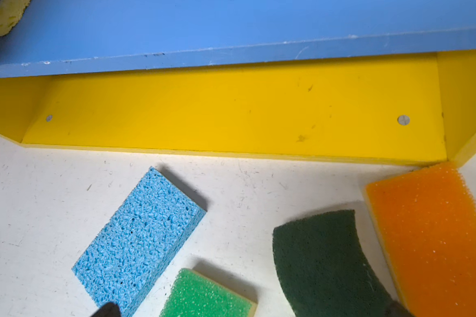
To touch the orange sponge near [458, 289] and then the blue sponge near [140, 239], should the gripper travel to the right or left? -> Left.
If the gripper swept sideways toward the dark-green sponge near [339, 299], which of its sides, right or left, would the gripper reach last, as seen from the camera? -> Right.
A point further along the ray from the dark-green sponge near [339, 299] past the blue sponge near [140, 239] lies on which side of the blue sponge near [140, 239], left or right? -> Left.
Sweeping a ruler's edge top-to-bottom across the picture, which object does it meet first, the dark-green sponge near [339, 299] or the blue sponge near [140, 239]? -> The blue sponge.
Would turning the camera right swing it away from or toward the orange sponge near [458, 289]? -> Toward.
